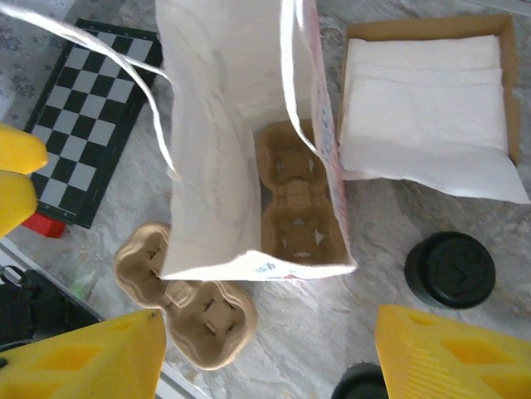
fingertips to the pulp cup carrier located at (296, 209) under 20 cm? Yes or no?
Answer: no
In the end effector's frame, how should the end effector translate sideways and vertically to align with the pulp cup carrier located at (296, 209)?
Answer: right by 4.0 cm and down by 12.4 cm
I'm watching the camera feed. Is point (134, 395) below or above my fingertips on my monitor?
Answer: below
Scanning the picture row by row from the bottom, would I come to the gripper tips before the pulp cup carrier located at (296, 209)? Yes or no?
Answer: yes
